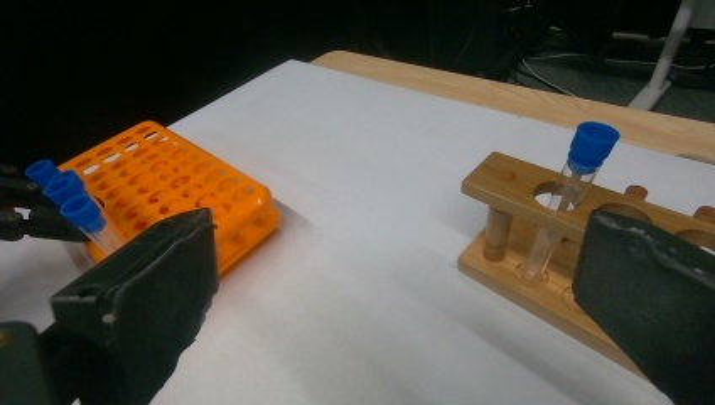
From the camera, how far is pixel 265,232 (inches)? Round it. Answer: ~12 in.
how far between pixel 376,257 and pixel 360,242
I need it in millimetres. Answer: ~22 mm.
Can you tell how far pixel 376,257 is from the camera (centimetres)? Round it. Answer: ~29 cm.
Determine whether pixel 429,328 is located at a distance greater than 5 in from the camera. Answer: Yep.
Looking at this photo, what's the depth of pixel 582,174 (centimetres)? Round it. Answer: ~16 cm.
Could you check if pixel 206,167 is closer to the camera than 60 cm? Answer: Yep.
